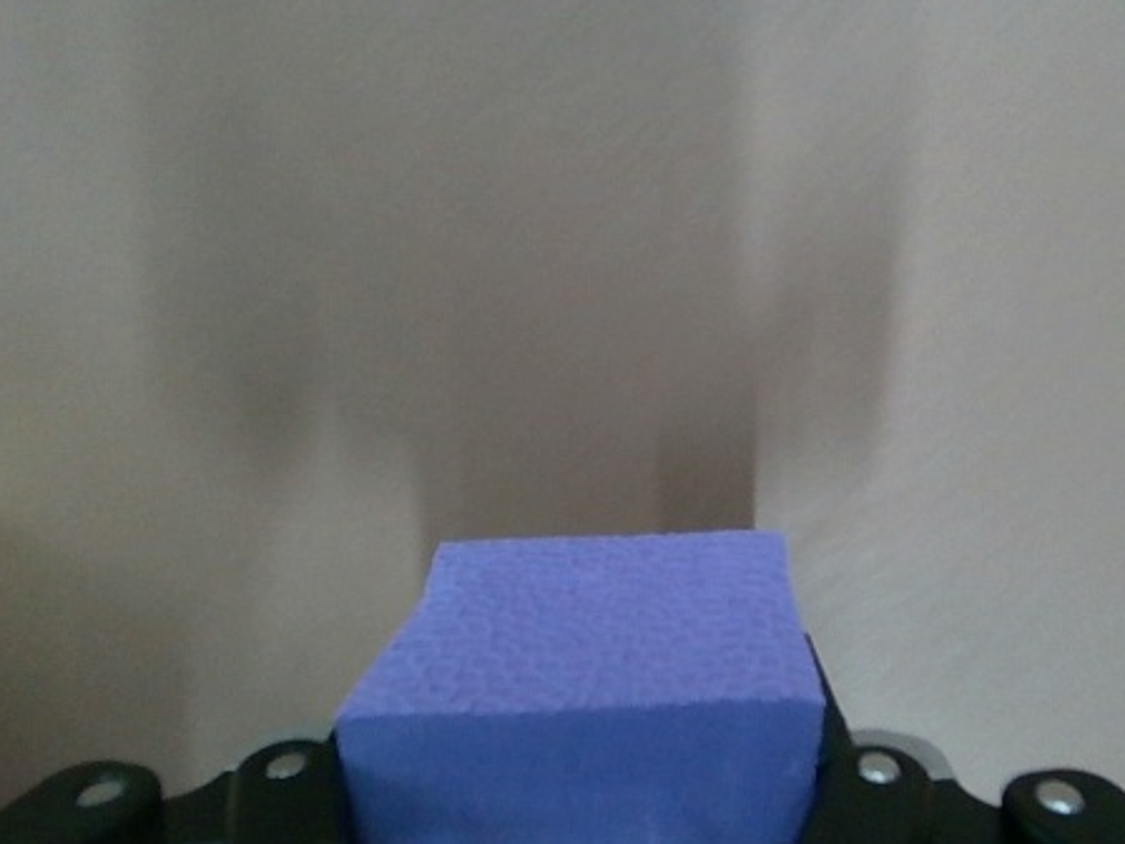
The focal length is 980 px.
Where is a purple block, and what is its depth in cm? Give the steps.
Position in the image: (578, 737)
Edge pixels: (337, 734), (819, 734)
Size in the image = 819 − 337 = 482 px
Real size ≈ 5.8 cm
Depth = focal length × real size ÷ size in the image = 980 × 5.8 ÷ 482 = 11.8 cm
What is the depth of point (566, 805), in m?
0.117
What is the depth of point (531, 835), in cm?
11.8
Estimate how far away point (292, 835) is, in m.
0.096
